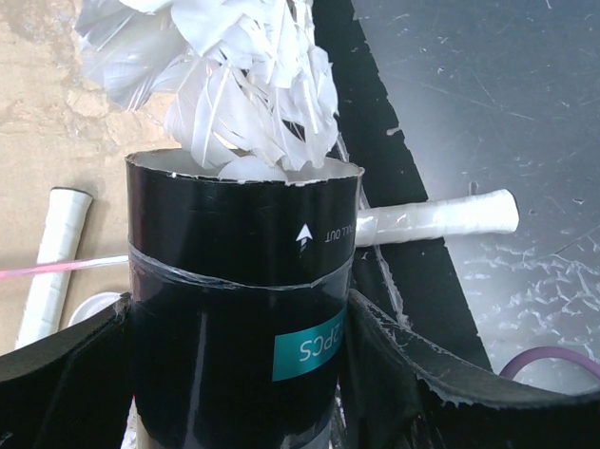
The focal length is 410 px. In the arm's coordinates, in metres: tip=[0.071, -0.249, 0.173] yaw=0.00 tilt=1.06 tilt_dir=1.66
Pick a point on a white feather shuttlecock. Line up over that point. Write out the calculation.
White feather shuttlecock: at (224, 52)
Where the gripper would land: (249, 300)
Offset right in the picture: about 0.005 m (measured in the arm's xy plane; from this camera angle, the point appears left of the landing spot)
Offset up in the picture: about 0.053 m
Picture right, in the arm's axes = (cos(yaw), sin(yaw)) = (cos(0.00), sin(0.00)) = (1.000, 0.000)
Picture up, in the arm's axes = (-sin(yaw), cos(yaw)) = (0.000, 1.000)
Move = offset right * picture right + offset up * picture up = 0.005 * (1.000, 0.000) + 0.053 * (0.000, 1.000) = (0.005, 0.053) m
New position = tip + move = (0.071, -0.249) + (0.005, 0.053) = (0.076, -0.196) m
Length of the move = sqrt(0.005^2 + 0.053^2) = 0.053 m
Already lined up (within 0.02 m)? 0.053 >= 0.02, so no
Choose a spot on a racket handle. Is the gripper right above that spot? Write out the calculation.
Racket handle: at (479, 214)
Where the gripper would land: (249, 300)
Offset right in the picture: about 0.130 m
Offset up in the picture: about 0.064 m
Picture right, in the arm's axes = (cos(yaw), sin(yaw)) = (cos(0.00), sin(0.00)) = (1.000, 0.000)
Picture up, in the arm's axes = (-sin(yaw), cos(yaw)) = (0.000, 1.000)
Move = offset right * picture right + offset up * picture up = 0.130 * (1.000, 0.000) + 0.064 * (0.000, 1.000) = (0.130, 0.064) m
New position = tip + move = (0.071, -0.249) + (0.130, 0.064) = (0.201, -0.185) m
Length of the move = sqrt(0.130^2 + 0.064^2) = 0.145 m
Lined up (within 0.02 m)? 0.145 >= 0.02, so no
